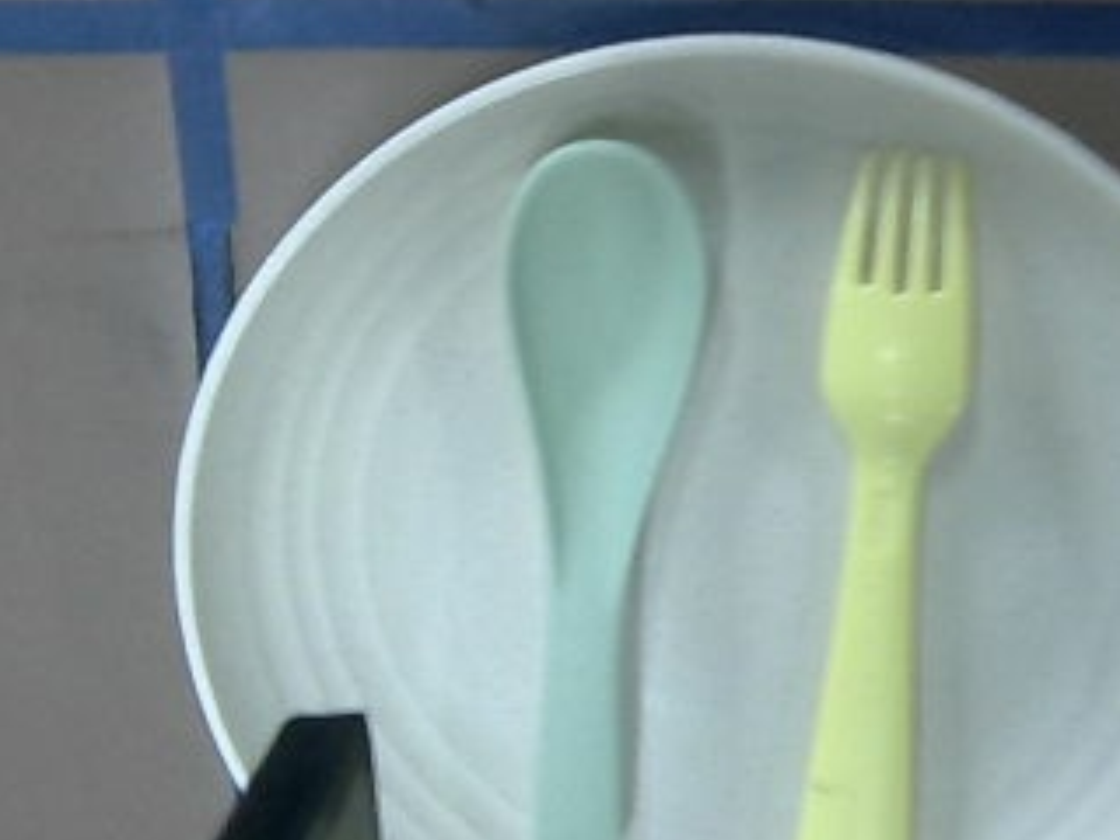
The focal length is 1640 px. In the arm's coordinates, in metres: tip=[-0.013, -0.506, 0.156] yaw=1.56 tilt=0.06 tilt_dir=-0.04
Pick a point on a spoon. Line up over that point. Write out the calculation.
Spoon: at (603, 239)
Where the gripper would land: (829, 380)
Offset right in the image ~ -0.038 m
Offset up in the image ~ 0.026 m
Image right, in the arm's axes = (cos(yaw), sin(yaw)) = (cos(1.56), sin(1.56)) = (0.011, 1.000)
Image up, in the arm's axes = (-sin(yaw), cos(yaw)) = (-1.000, 0.011)
Move = offset right * image right + offset up * image up = -0.038 * (0.011, 1.000) + 0.026 * (-1.000, 0.011) = (-0.026, -0.038) m
Target = tip + move = (-0.013, -0.506) + (-0.026, -0.038) = (-0.039, -0.544) m
Length of the move = sqrt((-0.026)**2 + (-0.038)**2) = 0.046 m
Lined up to begin with (within 0.02 m)? 0.046 >= 0.02, so no
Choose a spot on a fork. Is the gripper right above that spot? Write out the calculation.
Fork: at (901, 309)
Where the gripper would land: (829, 380)
Offset right in the image ~ 0.013 m
Offset up in the image ~ 0.012 m
Image right, in the arm's axes = (cos(yaw), sin(yaw)) = (cos(1.56), sin(1.56)) = (0.011, 1.000)
Image up, in the arm's axes = (-sin(yaw), cos(yaw)) = (-1.000, 0.011)
Move = offset right * image right + offset up * image up = 0.013 * (0.011, 1.000) + 0.012 * (-1.000, 0.011) = (-0.012, 0.013) m
Target = tip + move = (-0.013, -0.506) + (-0.012, 0.013) = (-0.025, -0.493) m
Length of the move = sqrt((-0.012)**2 + 0.013**2) = 0.018 m
Lined up (within 0.02 m)? 0.018 < 0.02, so yes
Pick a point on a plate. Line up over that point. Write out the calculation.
Plate: at (1118, 519)
Where the gripper would land: (829, 380)
Offset right in the image ~ 0.056 m
Offset up in the image ~ -0.035 m
Image right, in the arm's axes = (cos(yaw), sin(yaw)) = (cos(1.56), sin(1.56)) = (0.011, 1.000)
Image up, in the arm's axes = (-sin(yaw), cos(yaw)) = (-1.000, 0.011)
Move = offset right * image right + offset up * image up = 0.056 * (0.011, 1.000) + (-0.035) * (-1.000, 0.011) = (0.036, 0.056) m
Target = tip + move = (-0.013, -0.506) + (0.036, 0.056) = (0.023, -0.450) m
Length of the move = sqrt(0.036**2 + 0.056**2) = 0.067 m
Lined up to begin with (within 0.02 m)? 0.067 >= 0.02, so no
